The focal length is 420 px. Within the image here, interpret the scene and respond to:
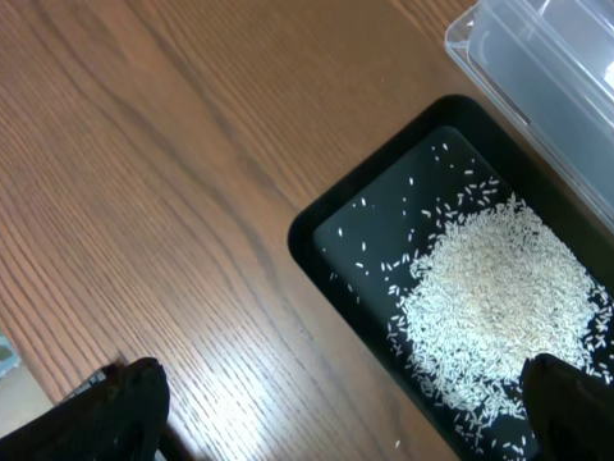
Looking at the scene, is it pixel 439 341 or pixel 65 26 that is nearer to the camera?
pixel 439 341

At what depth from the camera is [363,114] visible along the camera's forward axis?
362 mm

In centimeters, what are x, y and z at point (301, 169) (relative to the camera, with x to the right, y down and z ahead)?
(-0.4, -5.2, 36.0)

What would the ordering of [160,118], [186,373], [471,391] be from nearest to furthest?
1. [471,391]
2. [186,373]
3. [160,118]

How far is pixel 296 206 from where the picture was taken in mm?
356

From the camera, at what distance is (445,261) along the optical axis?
33.4 cm

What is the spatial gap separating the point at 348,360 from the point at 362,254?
87mm

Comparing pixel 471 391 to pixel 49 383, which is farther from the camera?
pixel 49 383

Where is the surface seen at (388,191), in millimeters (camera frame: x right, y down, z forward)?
(69, -33, 347)

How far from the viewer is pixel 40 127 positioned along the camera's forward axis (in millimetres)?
393

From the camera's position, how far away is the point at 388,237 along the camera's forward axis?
1.122 ft

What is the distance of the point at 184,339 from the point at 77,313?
0.095m

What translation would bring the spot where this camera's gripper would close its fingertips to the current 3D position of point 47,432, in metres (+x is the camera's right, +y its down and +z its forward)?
(-0.045, -0.004, -0.031)

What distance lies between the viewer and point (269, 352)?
34.1 cm

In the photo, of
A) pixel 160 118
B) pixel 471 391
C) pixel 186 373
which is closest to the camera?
pixel 471 391

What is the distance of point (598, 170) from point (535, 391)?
299mm

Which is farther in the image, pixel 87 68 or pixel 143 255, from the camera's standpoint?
pixel 87 68

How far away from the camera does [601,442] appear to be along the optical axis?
6.5cm

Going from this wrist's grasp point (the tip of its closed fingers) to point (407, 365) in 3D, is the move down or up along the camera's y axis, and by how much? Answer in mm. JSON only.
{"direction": "down", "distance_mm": 74}

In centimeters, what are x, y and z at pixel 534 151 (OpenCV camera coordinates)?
(19.3, -6.7, 33.6)

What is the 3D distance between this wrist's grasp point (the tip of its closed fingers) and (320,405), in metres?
0.259

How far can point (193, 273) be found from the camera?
35.7cm

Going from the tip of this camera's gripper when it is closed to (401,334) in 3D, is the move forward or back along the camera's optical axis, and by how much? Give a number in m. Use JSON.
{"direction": "forward", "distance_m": 0.235}

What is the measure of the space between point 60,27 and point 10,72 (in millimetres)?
61

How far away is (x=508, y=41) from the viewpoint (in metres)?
0.305

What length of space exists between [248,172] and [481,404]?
269mm

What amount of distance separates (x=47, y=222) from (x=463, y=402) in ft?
1.251
